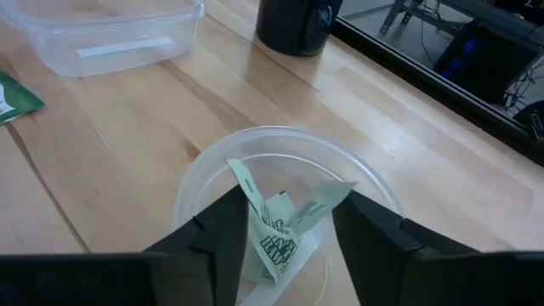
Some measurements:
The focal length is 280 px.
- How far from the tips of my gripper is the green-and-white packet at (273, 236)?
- 1.8 centimetres
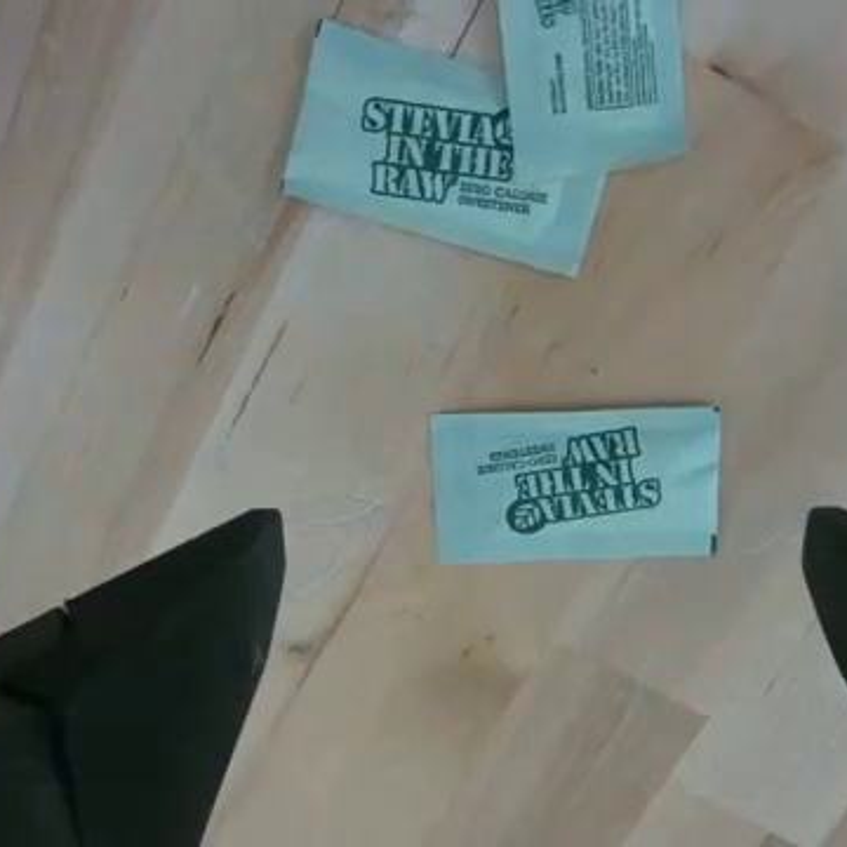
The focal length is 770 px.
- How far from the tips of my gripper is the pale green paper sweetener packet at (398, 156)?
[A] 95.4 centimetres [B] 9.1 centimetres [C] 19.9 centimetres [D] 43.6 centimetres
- B
